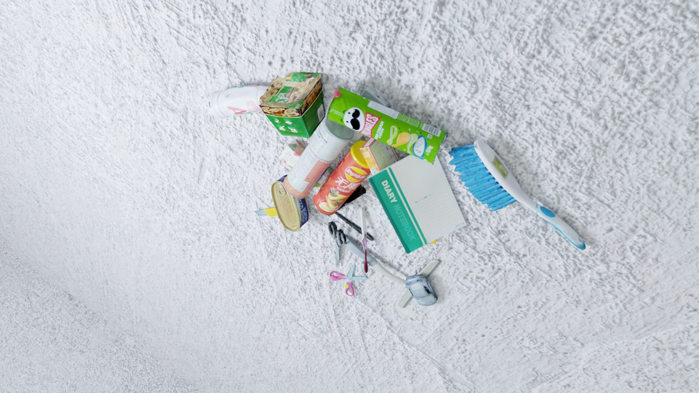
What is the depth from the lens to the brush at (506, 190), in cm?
98.2
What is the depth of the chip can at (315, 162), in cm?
111.4
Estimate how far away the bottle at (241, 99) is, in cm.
116.8
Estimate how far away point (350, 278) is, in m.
1.429
